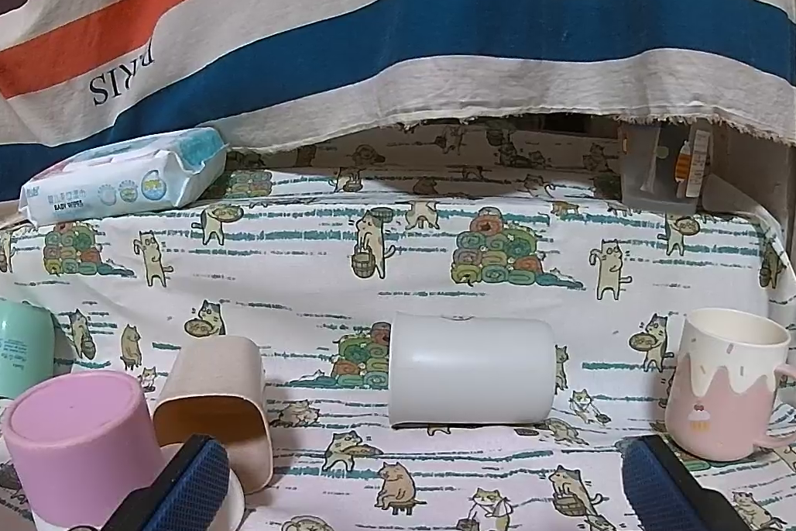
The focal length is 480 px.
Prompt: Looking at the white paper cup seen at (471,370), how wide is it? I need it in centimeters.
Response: About 7.2 centimeters, judging by the image.

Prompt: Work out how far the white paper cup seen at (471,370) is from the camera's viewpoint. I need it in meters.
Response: Depth: 0.302 meters.

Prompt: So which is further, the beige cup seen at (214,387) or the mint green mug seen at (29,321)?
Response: The mint green mug is more distant.

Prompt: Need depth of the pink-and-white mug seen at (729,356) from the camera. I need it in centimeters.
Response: 25.3 centimeters or so.

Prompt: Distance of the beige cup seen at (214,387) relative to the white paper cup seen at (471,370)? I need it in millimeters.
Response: Around 158 millimeters, point to point.

